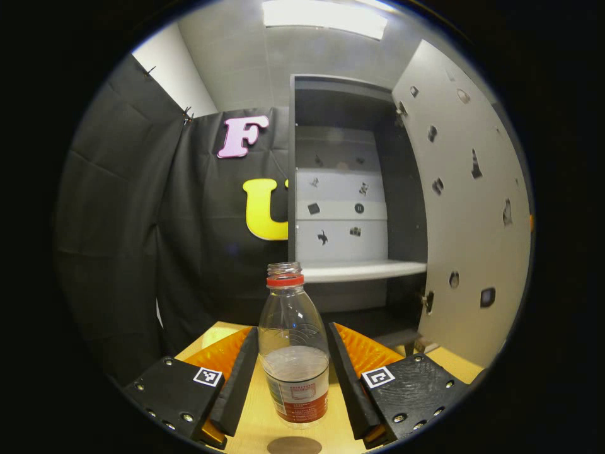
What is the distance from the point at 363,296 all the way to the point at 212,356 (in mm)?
680

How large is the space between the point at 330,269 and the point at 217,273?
1.921 ft

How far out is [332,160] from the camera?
0.72 m

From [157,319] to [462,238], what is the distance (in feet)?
4.29

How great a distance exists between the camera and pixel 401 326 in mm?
453

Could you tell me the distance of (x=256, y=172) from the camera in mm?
916

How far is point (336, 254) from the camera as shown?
2.236 ft

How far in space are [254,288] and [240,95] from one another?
2901 millimetres

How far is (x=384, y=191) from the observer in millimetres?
711

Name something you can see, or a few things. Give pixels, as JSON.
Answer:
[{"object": "desk", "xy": [253, 416]}, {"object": "coaster", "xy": [294, 446]}]

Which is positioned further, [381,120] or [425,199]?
[381,120]

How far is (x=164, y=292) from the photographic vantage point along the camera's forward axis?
81.1 cm

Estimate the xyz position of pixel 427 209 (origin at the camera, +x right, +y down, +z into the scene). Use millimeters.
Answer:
(311, -51, 426)

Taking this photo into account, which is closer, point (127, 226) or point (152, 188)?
point (127, 226)

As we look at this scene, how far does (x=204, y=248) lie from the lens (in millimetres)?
835

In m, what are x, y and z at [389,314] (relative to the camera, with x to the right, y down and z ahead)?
(0.298, 0.331, 0.571)

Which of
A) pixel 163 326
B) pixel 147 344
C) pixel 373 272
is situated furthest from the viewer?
pixel 163 326

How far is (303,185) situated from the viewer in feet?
2.29
